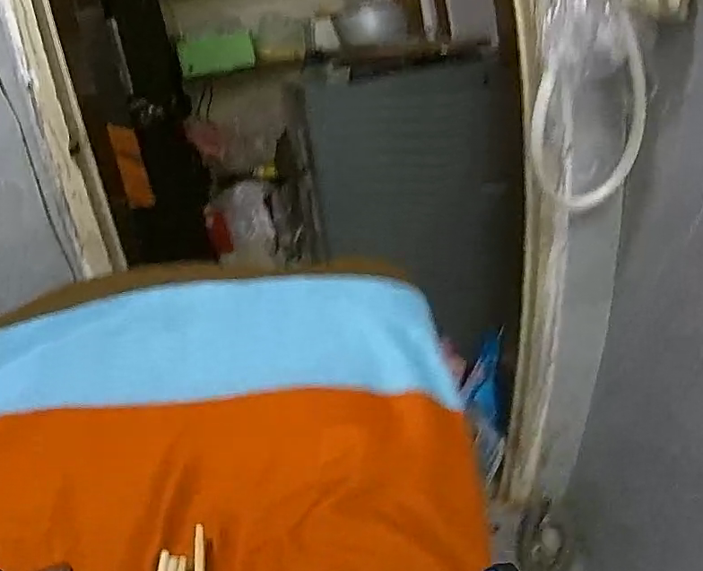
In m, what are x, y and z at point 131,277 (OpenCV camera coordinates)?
(-0.219, -0.013, 0.525)

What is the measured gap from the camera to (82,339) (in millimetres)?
434

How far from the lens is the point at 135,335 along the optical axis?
0.432 m

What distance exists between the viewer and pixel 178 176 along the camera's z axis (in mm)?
1548

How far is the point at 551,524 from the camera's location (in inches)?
41.66

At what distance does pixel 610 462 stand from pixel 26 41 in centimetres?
116.6

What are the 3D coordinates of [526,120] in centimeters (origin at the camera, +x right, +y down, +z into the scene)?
(27.9, -26.6, 81.1)

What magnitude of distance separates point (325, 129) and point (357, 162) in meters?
0.096

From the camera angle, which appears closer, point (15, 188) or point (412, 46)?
point (15, 188)

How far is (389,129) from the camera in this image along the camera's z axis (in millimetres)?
1119

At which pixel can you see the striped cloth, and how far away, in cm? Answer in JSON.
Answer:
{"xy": [324, 487], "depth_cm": 28.9}

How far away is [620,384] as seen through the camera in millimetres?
866

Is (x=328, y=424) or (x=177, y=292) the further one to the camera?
(x=177, y=292)

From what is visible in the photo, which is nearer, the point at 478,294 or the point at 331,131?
the point at 331,131

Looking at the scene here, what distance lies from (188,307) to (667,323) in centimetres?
65.0

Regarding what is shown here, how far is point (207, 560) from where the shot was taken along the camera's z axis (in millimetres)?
247

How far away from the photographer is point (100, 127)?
2.705 ft

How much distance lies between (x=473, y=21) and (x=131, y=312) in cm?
136.6
